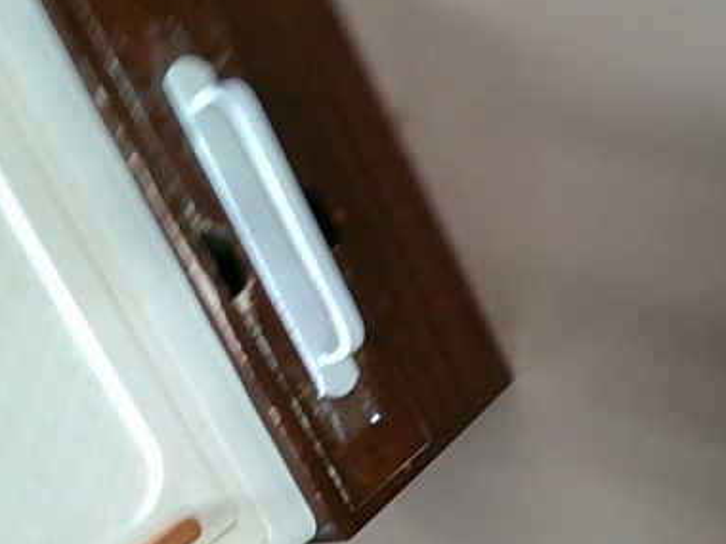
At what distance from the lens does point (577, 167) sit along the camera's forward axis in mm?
466

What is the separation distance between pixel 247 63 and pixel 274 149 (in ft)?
0.280

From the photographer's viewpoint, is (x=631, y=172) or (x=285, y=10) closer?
(x=631, y=172)

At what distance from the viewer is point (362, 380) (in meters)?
0.468

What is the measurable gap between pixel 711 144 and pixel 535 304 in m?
0.169

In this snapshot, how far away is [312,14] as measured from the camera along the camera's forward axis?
524 mm

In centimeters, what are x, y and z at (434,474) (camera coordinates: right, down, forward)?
(6.6, 18.5, 66.2)

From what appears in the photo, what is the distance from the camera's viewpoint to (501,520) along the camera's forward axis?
0.632 m

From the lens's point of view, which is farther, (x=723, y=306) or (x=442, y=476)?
(x=442, y=476)

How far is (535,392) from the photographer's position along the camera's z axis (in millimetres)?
554

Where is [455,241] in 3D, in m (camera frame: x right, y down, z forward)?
(0.070, -0.022, 0.549)

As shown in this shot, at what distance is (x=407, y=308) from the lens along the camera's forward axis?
0.515m

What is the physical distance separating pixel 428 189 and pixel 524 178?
80 millimetres

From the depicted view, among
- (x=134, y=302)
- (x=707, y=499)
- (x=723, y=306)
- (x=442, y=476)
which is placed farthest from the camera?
(x=442, y=476)

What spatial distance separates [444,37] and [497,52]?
4.0cm

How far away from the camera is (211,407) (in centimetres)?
40.8

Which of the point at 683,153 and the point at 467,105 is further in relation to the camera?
the point at 467,105

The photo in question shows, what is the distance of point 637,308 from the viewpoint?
0.475 meters

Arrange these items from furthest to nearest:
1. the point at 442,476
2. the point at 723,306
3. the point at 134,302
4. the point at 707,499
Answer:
the point at 442,476
the point at 707,499
the point at 723,306
the point at 134,302

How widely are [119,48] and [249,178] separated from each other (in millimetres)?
93

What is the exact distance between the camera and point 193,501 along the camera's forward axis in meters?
0.386

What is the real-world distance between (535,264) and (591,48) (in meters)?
0.149

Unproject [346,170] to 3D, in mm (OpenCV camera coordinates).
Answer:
(-9, -67, 509)
